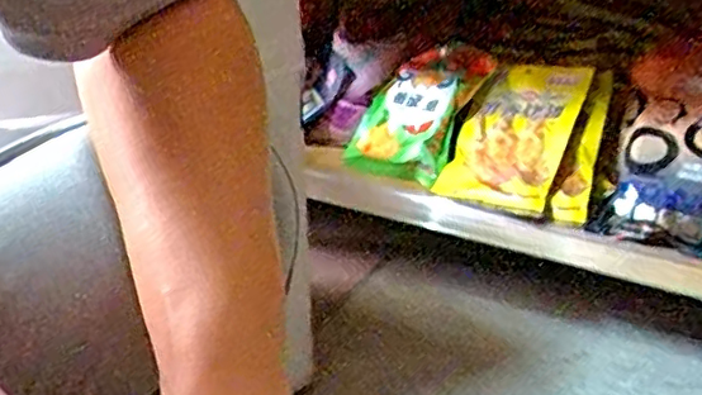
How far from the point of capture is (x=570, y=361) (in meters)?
0.829

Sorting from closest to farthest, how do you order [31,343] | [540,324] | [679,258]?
[31,343], [679,258], [540,324]

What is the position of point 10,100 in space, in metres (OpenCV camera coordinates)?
(-0.234, -0.067, 0.500)

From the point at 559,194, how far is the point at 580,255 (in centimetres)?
7.6

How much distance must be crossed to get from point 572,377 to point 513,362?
7.1 centimetres

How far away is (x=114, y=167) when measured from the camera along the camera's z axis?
298 mm

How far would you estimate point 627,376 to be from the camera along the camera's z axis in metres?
0.816

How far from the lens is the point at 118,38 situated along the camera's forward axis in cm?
29.9

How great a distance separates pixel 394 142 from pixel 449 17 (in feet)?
0.593

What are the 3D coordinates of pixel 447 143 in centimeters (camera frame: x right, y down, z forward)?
(12.7, -7.1, 95.5)

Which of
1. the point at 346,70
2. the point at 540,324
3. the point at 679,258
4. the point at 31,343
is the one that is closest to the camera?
the point at 31,343

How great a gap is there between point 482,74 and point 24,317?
2.216ft

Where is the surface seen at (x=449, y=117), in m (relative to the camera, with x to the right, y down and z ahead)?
(0.127, -0.104, 0.938)

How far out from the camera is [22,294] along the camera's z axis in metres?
0.319

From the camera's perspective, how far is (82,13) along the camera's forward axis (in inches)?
11.19

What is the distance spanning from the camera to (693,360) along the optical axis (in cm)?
84.2

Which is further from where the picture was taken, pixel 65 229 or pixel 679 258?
pixel 679 258

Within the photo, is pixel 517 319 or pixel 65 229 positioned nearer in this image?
pixel 65 229

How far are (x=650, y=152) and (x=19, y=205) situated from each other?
0.745m

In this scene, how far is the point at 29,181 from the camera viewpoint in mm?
333

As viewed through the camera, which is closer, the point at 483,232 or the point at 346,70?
the point at 483,232

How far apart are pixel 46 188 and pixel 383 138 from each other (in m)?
0.668

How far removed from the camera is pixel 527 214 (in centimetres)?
85.7
